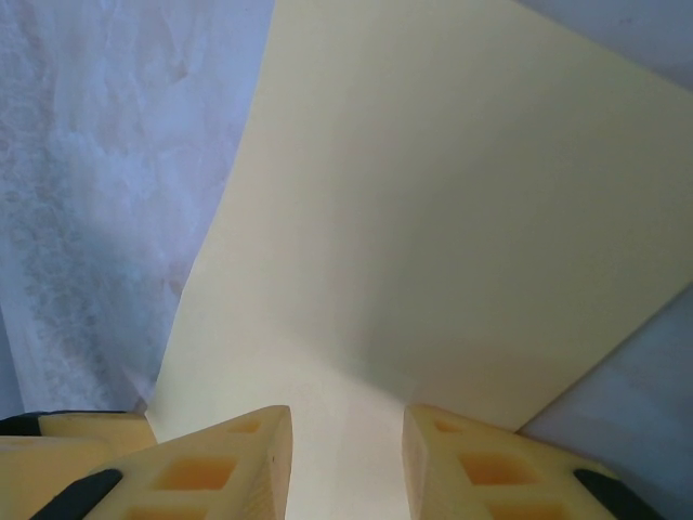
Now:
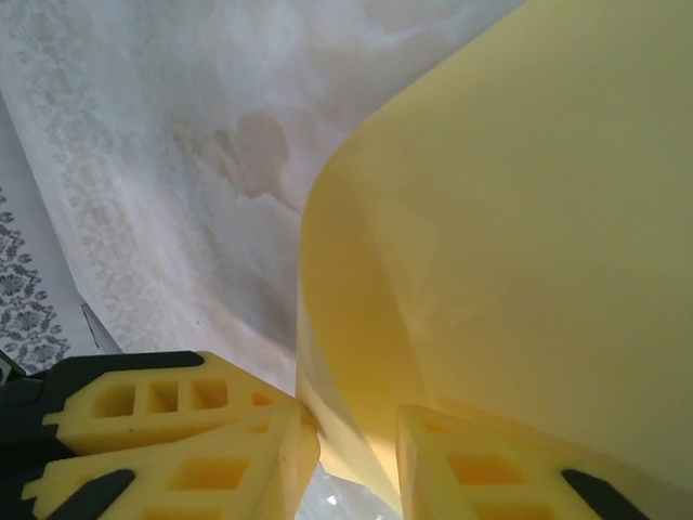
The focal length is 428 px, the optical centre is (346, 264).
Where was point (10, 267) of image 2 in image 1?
out of view
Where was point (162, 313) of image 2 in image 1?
hidden
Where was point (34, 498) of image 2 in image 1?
moved
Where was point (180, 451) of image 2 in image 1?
on the gripper
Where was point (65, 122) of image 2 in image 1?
[49, 262]
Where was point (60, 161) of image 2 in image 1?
[35, 298]
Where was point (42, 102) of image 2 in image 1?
[27, 241]
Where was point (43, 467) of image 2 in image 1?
moved
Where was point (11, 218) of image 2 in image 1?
out of view
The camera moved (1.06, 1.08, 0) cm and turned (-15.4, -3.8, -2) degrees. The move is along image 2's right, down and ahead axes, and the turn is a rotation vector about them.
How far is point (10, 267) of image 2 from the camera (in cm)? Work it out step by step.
Same point in image 1: out of view, so can't triangulate
Depth ≈ 53.8 cm
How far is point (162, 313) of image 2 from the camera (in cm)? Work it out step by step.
Same point in image 1: hidden, so can't triangulate
Depth ≈ 27.0 cm
